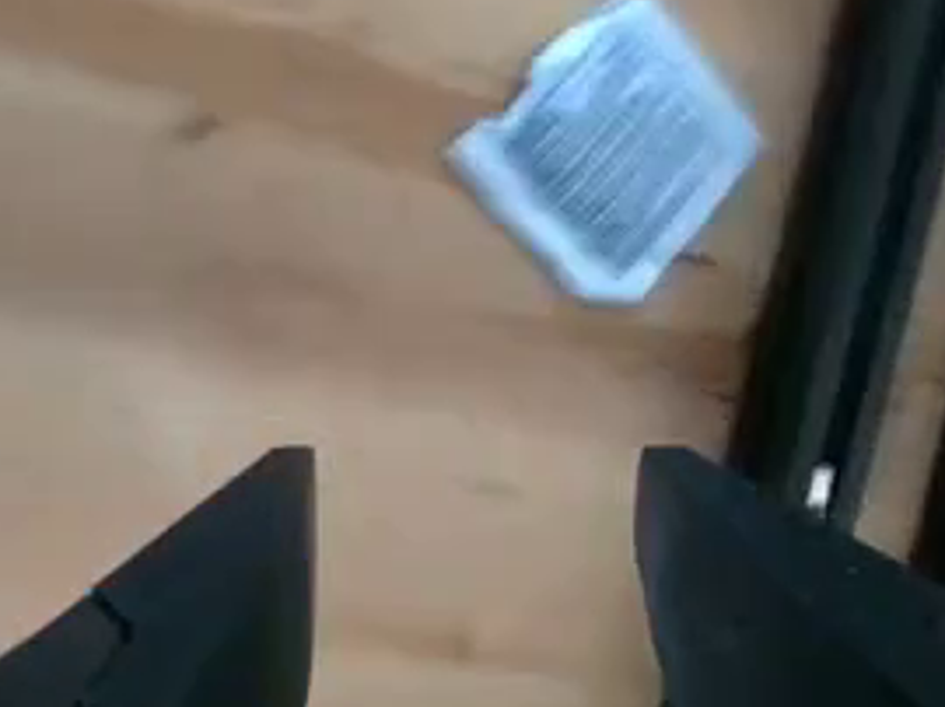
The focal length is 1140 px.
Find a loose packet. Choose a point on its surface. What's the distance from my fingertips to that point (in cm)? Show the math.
Where the fingertips would meet: pixel (495, 487), depth ≈ 10.9 cm
Loose packet: pixel (607, 152), depth ≈ 22.6 cm
Ahead = object depth - fingertip depth = 22.6 - 10.9 = 11.7 cm
Right of the fingertips ≈ 3.4 cm
Down from the fingertips ≈ -4.7 cm
Total distance = √(ahead² + right² + down²) = √(11.7² + 3.4² + (-4.7)²) = 13.1 cm
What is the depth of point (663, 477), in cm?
9.9
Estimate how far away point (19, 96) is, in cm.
19.1
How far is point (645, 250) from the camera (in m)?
0.230
